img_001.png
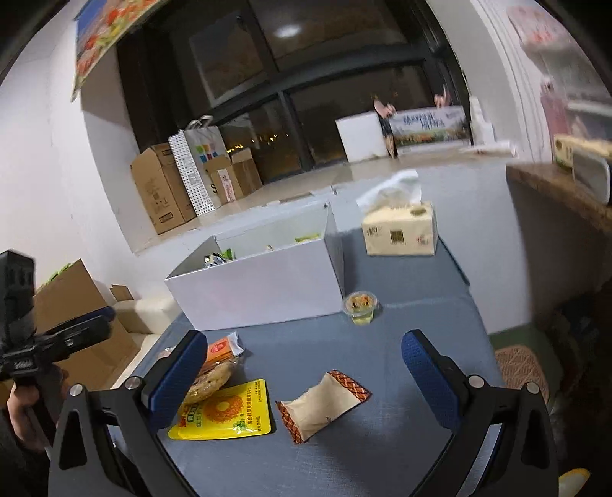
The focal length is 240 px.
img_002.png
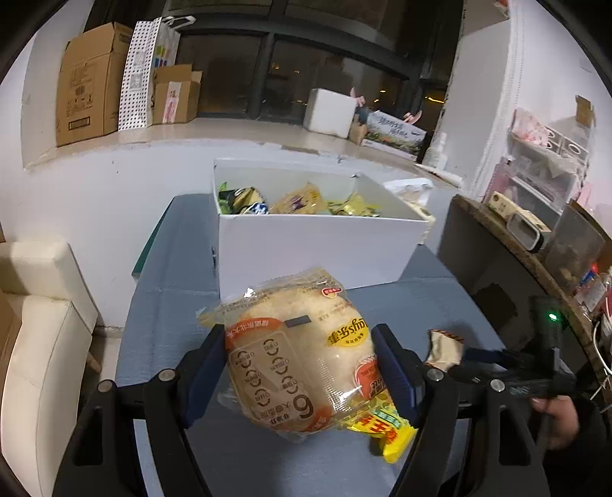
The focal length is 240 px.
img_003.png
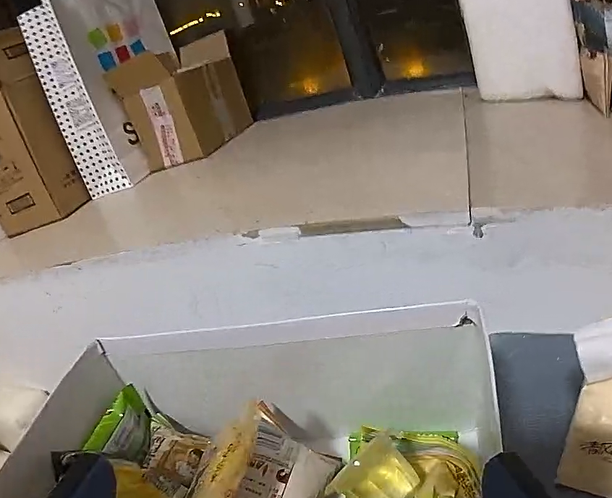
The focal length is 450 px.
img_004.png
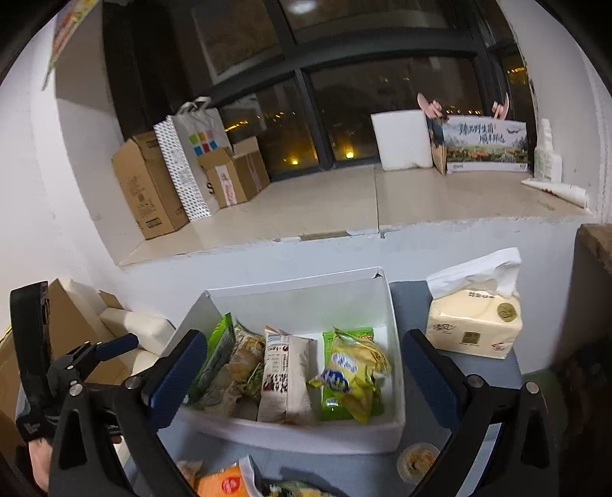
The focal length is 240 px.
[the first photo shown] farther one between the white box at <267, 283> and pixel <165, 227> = Pixel <165, 227>.
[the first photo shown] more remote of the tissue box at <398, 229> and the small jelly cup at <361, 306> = The tissue box.
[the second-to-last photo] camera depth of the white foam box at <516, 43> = 54 cm.
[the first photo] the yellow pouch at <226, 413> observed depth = 21 cm.
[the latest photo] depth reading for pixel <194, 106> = 67 cm.
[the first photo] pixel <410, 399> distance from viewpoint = 18 cm.
